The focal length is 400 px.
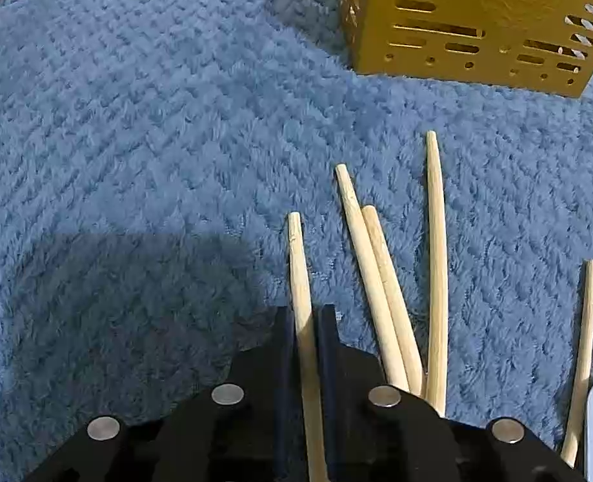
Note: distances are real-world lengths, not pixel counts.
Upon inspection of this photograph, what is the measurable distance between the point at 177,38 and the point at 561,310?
0.236 metres

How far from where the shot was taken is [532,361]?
0.397 feet

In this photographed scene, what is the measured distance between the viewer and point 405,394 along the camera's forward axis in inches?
3.17

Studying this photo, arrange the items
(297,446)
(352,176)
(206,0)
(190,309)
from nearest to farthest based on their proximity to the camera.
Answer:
(297,446) < (190,309) < (352,176) < (206,0)

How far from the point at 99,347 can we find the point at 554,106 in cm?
25.5

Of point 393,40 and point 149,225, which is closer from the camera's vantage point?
point 149,225

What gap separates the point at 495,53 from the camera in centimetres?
17.3

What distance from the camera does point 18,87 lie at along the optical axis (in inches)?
7.25

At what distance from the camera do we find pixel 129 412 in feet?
0.366

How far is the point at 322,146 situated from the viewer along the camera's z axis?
0.163 m

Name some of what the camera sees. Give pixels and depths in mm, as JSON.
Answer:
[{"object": "blue towel", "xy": [79, 132], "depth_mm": 166}, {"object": "wooden chopstick", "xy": [297, 275], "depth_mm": 134}]

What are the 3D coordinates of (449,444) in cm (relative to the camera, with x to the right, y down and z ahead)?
(2.8, 3.9, 6.4)

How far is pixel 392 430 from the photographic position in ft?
0.235

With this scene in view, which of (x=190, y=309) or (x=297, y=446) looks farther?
(x=190, y=309)

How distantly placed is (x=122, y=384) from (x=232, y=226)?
6.9cm

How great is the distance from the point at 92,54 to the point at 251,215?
153 mm

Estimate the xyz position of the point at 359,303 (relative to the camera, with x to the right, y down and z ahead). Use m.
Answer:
(0.021, 0.021, 0.132)

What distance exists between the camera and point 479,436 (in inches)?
2.72
